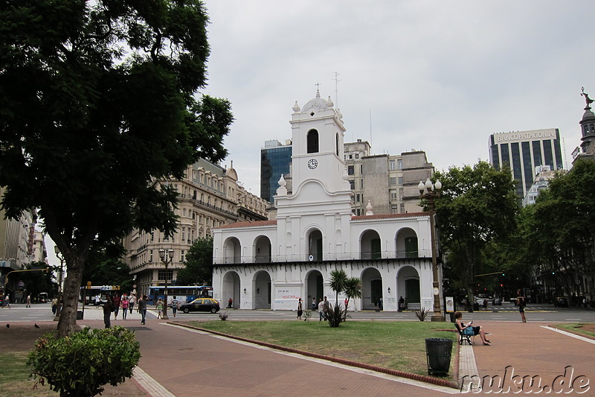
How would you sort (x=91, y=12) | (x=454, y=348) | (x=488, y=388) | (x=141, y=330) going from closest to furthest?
(x=488, y=388), (x=454, y=348), (x=91, y=12), (x=141, y=330)

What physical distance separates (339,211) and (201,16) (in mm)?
32139

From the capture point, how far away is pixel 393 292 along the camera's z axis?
153ft

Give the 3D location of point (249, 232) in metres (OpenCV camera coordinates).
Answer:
(-5.39, 3.85, 54.12)

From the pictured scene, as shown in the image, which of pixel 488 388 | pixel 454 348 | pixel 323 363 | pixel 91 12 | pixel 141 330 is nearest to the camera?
pixel 488 388

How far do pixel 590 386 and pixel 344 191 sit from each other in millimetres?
41180

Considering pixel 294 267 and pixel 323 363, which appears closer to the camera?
pixel 323 363

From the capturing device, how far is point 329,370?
1124 centimetres

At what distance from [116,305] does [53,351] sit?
92.1 feet

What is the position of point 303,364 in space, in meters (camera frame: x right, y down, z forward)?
(0.16, 4.19, 12.16)

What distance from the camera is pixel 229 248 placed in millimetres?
56156

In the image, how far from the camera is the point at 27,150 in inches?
543

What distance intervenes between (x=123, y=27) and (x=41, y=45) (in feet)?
17.1

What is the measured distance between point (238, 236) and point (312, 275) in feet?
31.8

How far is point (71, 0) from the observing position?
14.4 meters

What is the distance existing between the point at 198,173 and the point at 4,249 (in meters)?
30.4

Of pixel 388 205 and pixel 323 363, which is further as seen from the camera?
pixel 388 205

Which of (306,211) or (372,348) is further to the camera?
(306,211)

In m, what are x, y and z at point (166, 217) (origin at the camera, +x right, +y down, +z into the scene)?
(-5.22, 0.77, 19.16)

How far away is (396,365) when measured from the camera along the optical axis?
11.3 metres

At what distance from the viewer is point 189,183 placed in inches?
2923

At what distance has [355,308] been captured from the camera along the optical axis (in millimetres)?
47281

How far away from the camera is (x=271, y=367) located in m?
11.7
